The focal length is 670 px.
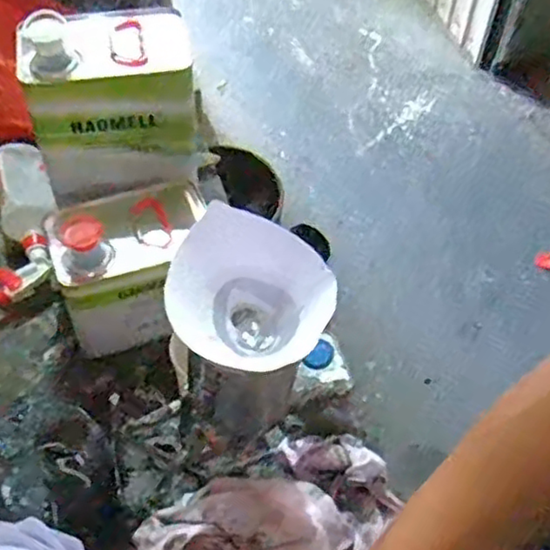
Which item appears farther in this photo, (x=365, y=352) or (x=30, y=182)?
(x=365, y=352)

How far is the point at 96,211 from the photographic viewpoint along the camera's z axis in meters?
0.717

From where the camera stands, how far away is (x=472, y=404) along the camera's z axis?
155.4 centimetres

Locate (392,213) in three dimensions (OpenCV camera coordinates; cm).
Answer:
(33.0, -17.3, 191.0)

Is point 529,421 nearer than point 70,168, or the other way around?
point 529,421

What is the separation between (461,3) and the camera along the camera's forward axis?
208.7cm

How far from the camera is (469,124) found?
6.740 feet

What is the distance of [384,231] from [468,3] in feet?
2.634

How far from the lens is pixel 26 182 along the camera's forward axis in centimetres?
86.0

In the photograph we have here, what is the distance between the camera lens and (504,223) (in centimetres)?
186.8

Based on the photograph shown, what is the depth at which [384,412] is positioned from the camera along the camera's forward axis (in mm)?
1501

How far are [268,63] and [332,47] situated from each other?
0.221 metres

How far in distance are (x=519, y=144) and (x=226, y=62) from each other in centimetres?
99.6

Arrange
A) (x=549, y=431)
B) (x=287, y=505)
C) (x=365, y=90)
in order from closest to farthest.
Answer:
(x=549, y=431) < (x=287, y=505) < (x=365, y=90)

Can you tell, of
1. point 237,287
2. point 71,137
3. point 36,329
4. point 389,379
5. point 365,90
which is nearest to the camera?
point 237,287

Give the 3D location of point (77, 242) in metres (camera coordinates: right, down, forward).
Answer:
(-0.196, -0.032, 0.653)

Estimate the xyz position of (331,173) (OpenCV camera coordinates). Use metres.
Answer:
(0.165, -0.301, 1.998)

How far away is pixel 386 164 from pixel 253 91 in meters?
0.453

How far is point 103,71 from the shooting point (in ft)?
2.188

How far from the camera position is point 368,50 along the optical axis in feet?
7.248

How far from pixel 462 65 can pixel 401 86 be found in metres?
0.228

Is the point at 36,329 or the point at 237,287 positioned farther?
the point at 36,329

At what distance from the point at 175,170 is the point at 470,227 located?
1.313 metres
